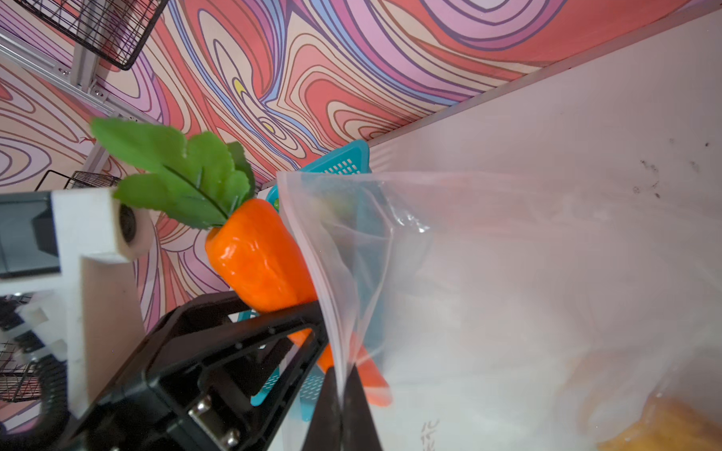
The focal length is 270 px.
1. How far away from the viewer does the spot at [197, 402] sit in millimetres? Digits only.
105
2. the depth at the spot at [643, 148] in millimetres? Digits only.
295
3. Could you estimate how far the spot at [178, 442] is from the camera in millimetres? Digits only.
102
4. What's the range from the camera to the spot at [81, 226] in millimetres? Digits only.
96
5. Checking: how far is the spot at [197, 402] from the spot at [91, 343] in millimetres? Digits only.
47
